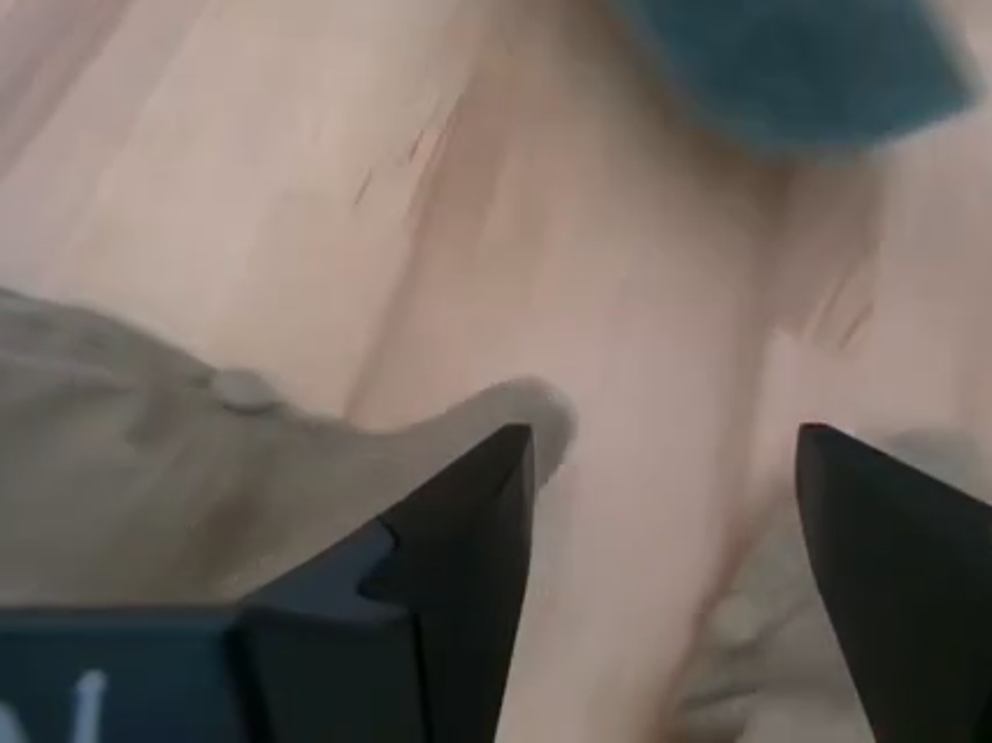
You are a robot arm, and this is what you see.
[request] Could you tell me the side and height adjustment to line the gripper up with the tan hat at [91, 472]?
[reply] I'd say 0.120 m left and 0.028 m down.
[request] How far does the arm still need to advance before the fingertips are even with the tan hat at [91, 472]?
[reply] 0.044 m ahead.
